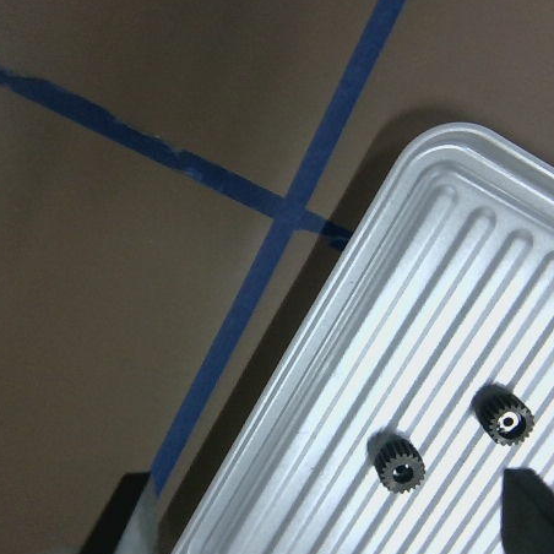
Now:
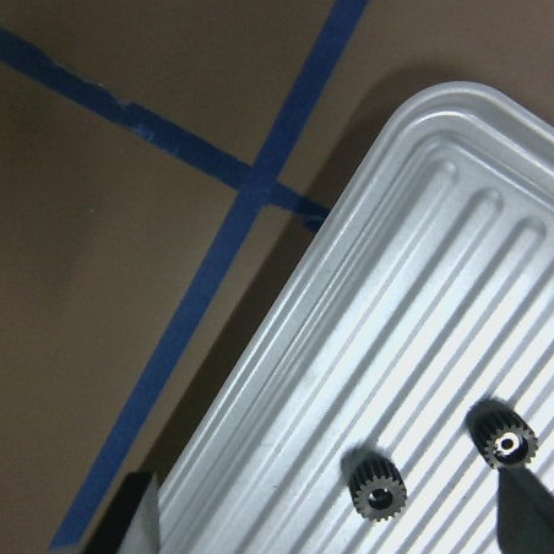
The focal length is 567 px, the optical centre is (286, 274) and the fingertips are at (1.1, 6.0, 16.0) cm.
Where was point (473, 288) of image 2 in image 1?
[474, 291]
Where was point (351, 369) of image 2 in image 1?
[373, 364]
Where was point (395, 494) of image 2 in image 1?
[415, 469]
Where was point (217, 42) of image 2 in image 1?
[252, 97]
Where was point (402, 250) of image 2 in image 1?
[413, 262]
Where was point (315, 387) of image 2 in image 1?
[344, 381]
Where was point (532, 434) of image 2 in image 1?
[529, 412]
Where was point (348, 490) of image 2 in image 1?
[374, 468]
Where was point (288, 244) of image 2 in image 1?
[317, 261]
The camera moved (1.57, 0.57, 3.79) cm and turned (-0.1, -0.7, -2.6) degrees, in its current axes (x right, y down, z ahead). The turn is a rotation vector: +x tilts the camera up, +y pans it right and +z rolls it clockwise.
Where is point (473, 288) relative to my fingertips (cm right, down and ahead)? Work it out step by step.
Same point in image 1: (474, 291)
Lens distortion: small
Corrected for the turn = (474, 291) rotated by (0.1, 0.7, 2.6) degrees = (481, 299)
Parallax in y = 299 − 288 = 11 px
Pixels from centre = 299 − 274 = 25 px
Depth = (focal length × move down − pixels from centre × move ahead) / parallax = (567 × 0.57 − 25 × 3.79) / 11 = (323.19 − 94.75) / 11 = 228.44 / 11 = 20.8 cm
Right of the camera = (x − centre x) × depth / focal length = (473 − 286) × 20.8 / 567 = 6.9 cm
Down from the camera = (y − centre y) × depth / focal length = (288 − 274) × 20.8 / 567 = 0.5 cm
From the fingertips = (right, down, depth) − fingertips = (6.9, 0.5, 20.8) − (1.1, 6.0, 16.0) = (5.8, -5.5, 4.8) cm
Between the fingers? no
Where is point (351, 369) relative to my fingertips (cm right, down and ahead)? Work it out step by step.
Same point in image 1: (373, 364)
Lens distortion: small
Corrected for the turn = (373, 364) rotated by (0.1, 0.7, 2.6) degrees = (376, 367)
Parallax in x = 376 − 351 = 25 px
Pixels from centre = 376 − 286 = 90 px
Depth = (focal length × move right − pixels from centre × move ahead) / parallax = (567 × 1.57 − 90 × 3.79) / 25 = (890.19 − 341.1) / 25 = 549.09 / 25 = 22.0 cm
Right of the camera = (x − centre x) × depth / focal length = (351 − 286) × 22.0 / 567 = 2.5 cm
Down from the camera = (y − centre y) × depth / focal length = (369 − 274) × 22.0 / 567 = 3.7 cm
From the fingertips = (right, down, depth) − fingertips = (2.5, 3.7, 22.0) − (1.1, 6.0, 16.0) = (1.4, -2.3, 6.0) cm
Between the fingers? no
